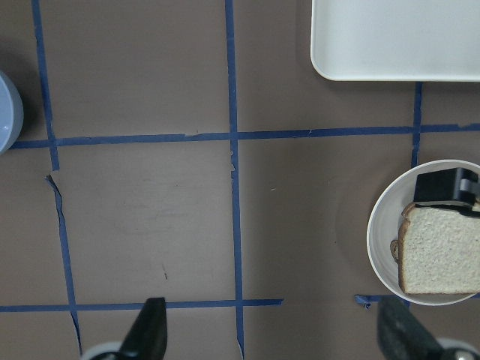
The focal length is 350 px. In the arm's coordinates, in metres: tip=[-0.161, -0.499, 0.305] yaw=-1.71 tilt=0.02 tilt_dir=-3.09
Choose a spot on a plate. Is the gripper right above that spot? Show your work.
Plate: at (382, 247)
Going straight down, the gripper lands at: (252, 192)
Offset right in the image ≈ 0.179 m
Offset up in the image ≈ -0.081 m
Image right, in the arm's axes = (cos(yaw), sin(yaw)) = (cos(-1.71), sin(-1.71)) = (-0.139, -0.990)
Image up, in the arm's axes = (-sin(yaw), cos(yaw)) = (0.990, -0.139)
Move = offset right · image right + offset up · image up = 0.179 · (-0.139, -0.990) + (-0.081) · (0.990, -0.139) = (-0.105, -0.166) m
Target = tip + move = (-0.161, -0.499) + (-0.105, -0.166) = (-0.266, -0.665) m
Distance to move = √((-0.105)² + (-0.166)²) = 0.196 m
Lined up (within 0.02 m)? 0.196 ≥ 0.02, so no
